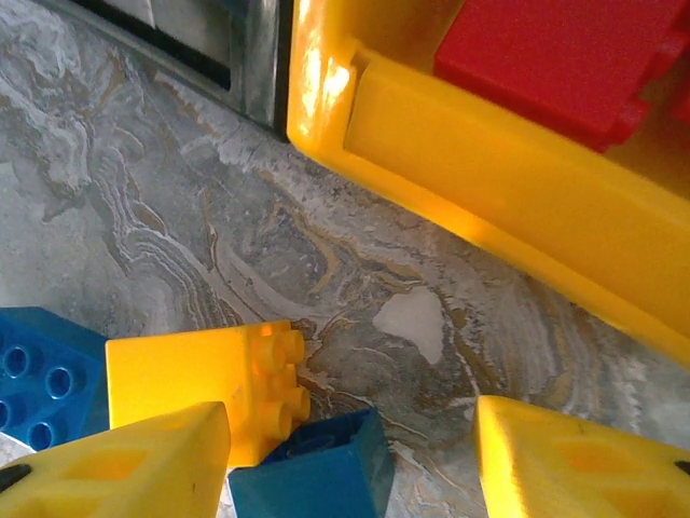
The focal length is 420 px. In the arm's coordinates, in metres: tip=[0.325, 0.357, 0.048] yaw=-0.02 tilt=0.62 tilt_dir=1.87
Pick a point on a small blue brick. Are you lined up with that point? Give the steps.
Small blue brick: at (314, 475)
Where the gripper would land if lowered vertically: (370, 398)
Gap right in the picture ~ -0.008 m
Gap up in the picture ~ -0.012 m
Picture right, in the arm's axes = (cos(yaw), sin(yaw)) = (cos(-0.02), sin(-0.02)) = (1.000, -0.020)
Picture up, in the arm's axes = (-sin(yaw), cos(yaw)) = (0.020, 1.000)
Move = gap right * picture right + gap up * picture up = -0.008 * (1.000, -0.020) + (-0.012) * (0.020, 1.000) = (-0.008, -0.012) m
Goal = tip + move = (0.325, 0.357) + (-0.008, -0.012) = (0.317, 0.345) m
Length of the move = sqrt((-0.008)**2 + (-0.012)**2) = 0.014 m
Lined up (within 0.02 m)? 0.014 < 0.02, so yes
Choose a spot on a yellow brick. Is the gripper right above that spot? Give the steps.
Yellow brick: at (199, 378)
Where the gripper would land if lowered vertically: (370, 398)
Gap right in the picture ~ -0.035 m
Gap up in the picture ~ 0.008 m
Picture right, in the arm's axes = (cos(yaw), sin(yaw)) = (cos(-0.02), sin(-0.02)) = (1.000, -0.020)
Picture up, in the arm's axes = (-sin(yaw), cos(yaw)) = (0.020, 1.000)
Move = gap right * picture right + gap up * picture up = -0.035 * (1.000, -0.020) + 0.008 * (0.020, 1.000) = (-0.035, 0.009) m
Goal = tip + move = (0.325, 0.357) + (-0.035, 0.009) = (0.290, 0.366) m
Length of the move = sqrt((-0.035)**2 + 0.009**2) = 0.036 m
Lined up (within 0.02 m)? 0.036 >= 0.02, so no
